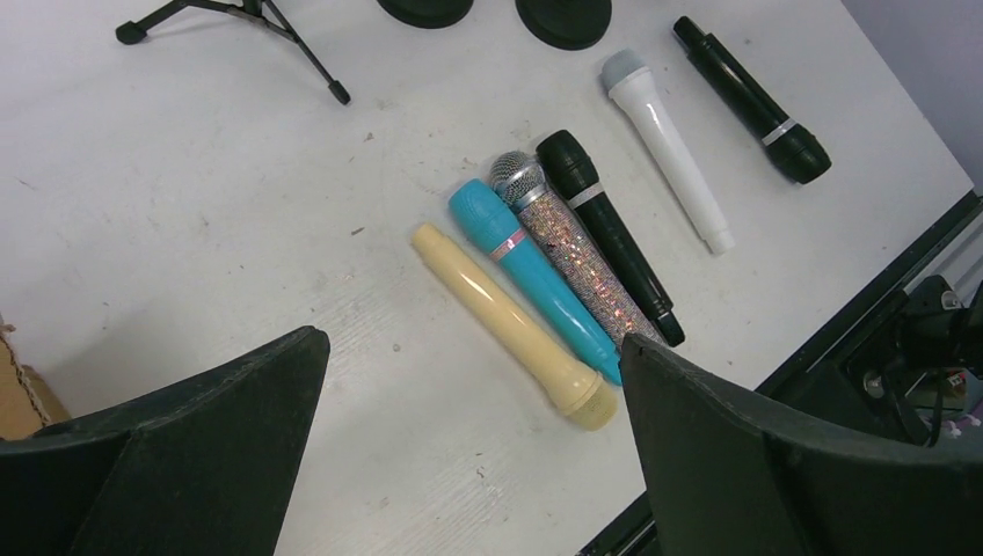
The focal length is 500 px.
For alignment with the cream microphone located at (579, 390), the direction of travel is right.
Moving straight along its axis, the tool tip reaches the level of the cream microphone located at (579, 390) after 11.8cm.
